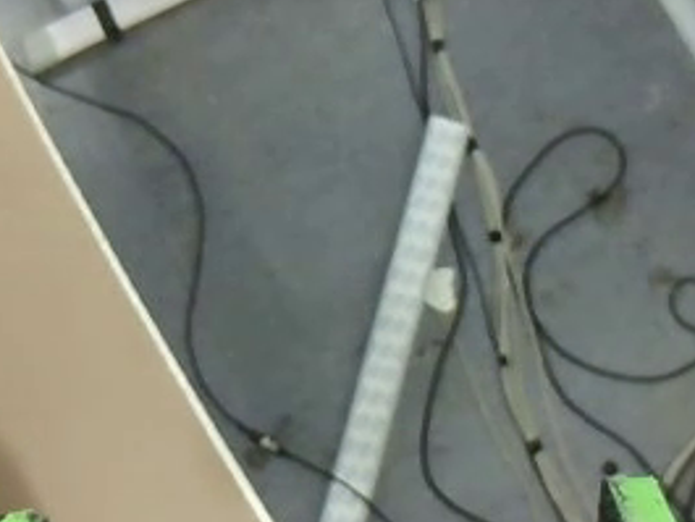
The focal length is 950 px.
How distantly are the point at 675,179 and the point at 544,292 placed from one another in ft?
0.94

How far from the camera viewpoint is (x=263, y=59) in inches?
55.76

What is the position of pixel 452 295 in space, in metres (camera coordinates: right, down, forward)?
(0.153, 0.050, 1.387)

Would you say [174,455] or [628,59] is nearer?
[174,455]

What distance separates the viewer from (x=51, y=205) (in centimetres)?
47.3

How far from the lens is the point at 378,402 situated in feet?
4.42

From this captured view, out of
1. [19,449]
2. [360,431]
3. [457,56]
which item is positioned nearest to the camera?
[19,449]

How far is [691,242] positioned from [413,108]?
480 mm

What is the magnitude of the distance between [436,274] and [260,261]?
0.839 ft

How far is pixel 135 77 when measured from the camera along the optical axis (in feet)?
4.58

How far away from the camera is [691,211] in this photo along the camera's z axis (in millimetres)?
1434

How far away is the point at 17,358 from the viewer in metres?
0.46

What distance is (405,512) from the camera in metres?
1.34

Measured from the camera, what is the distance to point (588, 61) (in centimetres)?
145.7

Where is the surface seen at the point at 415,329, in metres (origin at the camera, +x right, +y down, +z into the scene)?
(0.098, 0.098, 1.376)

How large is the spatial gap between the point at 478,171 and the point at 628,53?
326 mm

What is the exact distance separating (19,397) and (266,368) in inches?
35.42

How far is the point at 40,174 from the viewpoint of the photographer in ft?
1.56

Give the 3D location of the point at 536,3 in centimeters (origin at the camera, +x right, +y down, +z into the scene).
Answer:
(29.8, -41.0, 146.4)

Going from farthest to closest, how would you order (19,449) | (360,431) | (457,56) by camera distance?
(457,56) → (360,431) → (19,449)

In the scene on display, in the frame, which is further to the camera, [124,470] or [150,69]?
[150,69]

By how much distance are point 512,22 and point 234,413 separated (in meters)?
0.73

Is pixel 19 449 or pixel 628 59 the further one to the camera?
pixel 628 59
